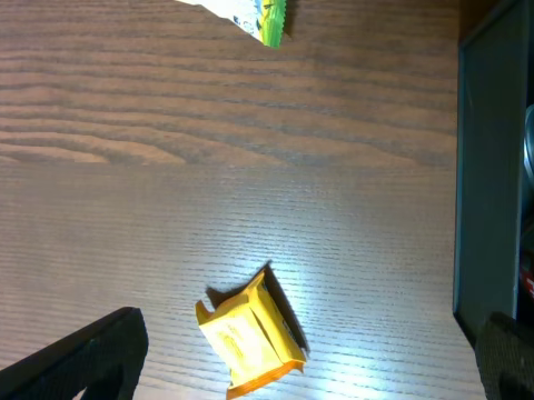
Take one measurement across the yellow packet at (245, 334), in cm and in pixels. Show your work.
Real size ≈ 5.1 cm
Endpoints: (213, 348), (283, 320)
Size in the image = √((283 - 213)² + (348 - 320)²) = 75 px
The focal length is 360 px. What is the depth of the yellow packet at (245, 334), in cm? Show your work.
Distance from the camera = focal length × real size / size in the image = 360 × 5.1 / 75 = 24.5 cm
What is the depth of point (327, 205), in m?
0.251
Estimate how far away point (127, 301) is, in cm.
28.0
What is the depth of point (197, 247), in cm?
26.6
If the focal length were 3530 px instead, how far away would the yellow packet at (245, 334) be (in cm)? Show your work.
Distance from the camera = focal length × real size / size in the image = 3530 × 5.1 / 75 = 240.0 cm
